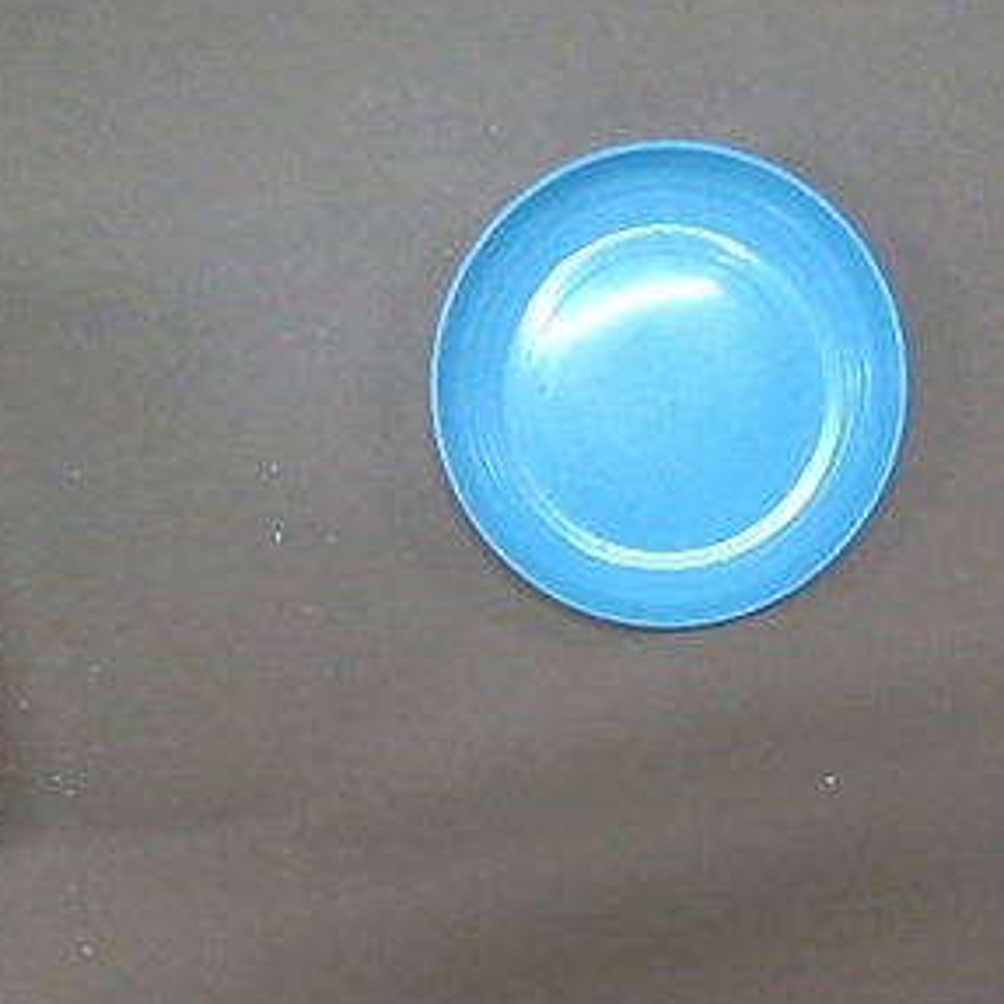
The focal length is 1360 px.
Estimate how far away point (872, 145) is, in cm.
57.1
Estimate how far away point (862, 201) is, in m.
0.575
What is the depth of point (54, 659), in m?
0.604
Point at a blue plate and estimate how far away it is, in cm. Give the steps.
Pixel: (666, 379)
Opposite edges: (668, 145), (668, 627)
Span in pixels = 627 - 145 = 482 px
Real span ≈ 19.9 cm
Depth = focal length * real span / span in pixels = 1360 * 19.9 / 482 = 56.1 cm
